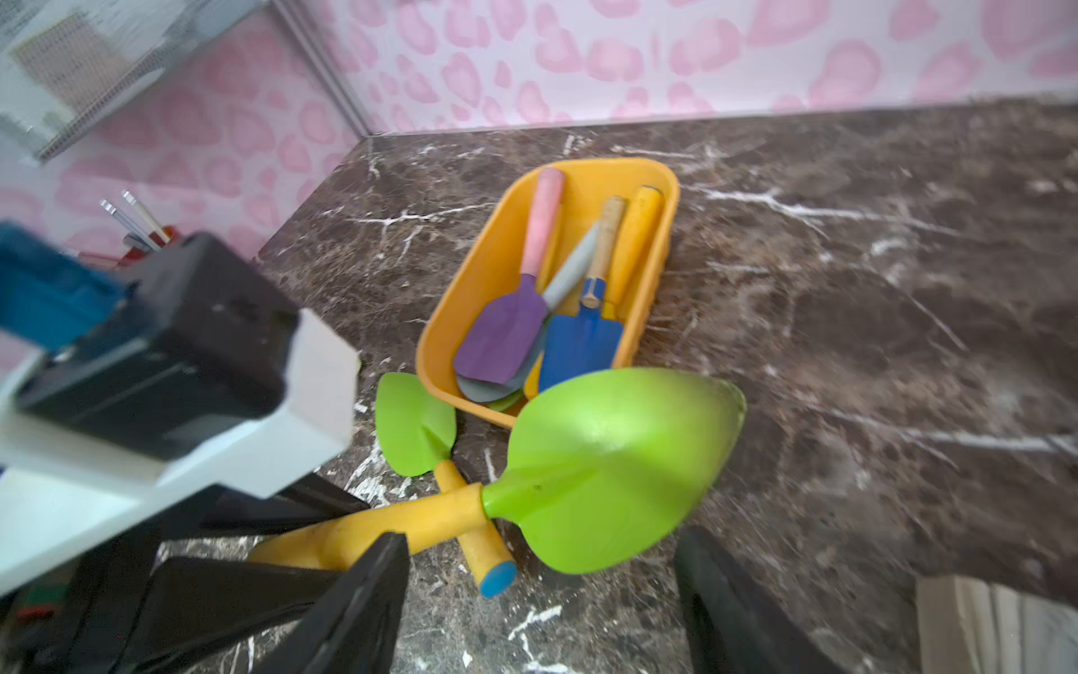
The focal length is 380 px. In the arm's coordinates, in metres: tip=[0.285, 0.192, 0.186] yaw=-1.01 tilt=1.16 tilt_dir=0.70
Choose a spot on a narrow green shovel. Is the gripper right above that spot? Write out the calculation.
Narrow green shovel: at (623, 441)
Spot straight below the gripper: (622, 617)
Offset right in the picture ≈ 0.023 m
Offset up in the picture ≈ 0.044 m
Picture right, in the arm's axes = (cos(yaw), sin(yaw)) = (cos(-1.01), sin(-1.01)) = (0.532, -0.847)
Picture up, in the arm's axes = (-sin(yaw), cos(yaw)) = (0.847, 0.532)
Move = offset right * picture right + offset up * picture up = 0.023 * (0.532, -0.847) + 0.044 * (0.847, 0.532) = (0.050, 0.004) m
Target = tip + move = (0.285, 0.192) + (0.050, 0.004) = (0.335, 0.196) m
Distance to move = sqrt(0.050^2 + 0.004^2) = 0.050 m
Lined up (within 0.02 m)? 0.050 >= 0.02, so no
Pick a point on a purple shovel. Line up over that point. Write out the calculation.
Purple shovel: at (488, 359)
Spot straight below the gripper: (622, 617)
Offset right in the picture ≈ -0.084 m
Offset up in the picture ≈ 0.165 m
Picture right, in the arm's axes = (cos(yaw), sin(yaw)) = (cos(-1.01), sin(-1.01)) = (0.532, -0.847)
Picture up, in the arm's axes = (-sin(yaw), cos(yaw)) = (0.847, 0.532)
Move = offset right * picture right + offset up * picture up = -0.084 * (0.532, -0.847) + 0.165 * (0.847, 0.532) = (0.095, 0.159) m
Target = tip + move = (0.285, 0.192) + (0.095, 0.159) = (0.380, 0.351) m
Distance to move = sqrt(0.095^2 + 0.159^2) = 0.185 m
Lined up before the move (within 0.02 m)? 0.185 >= 0.02, so no
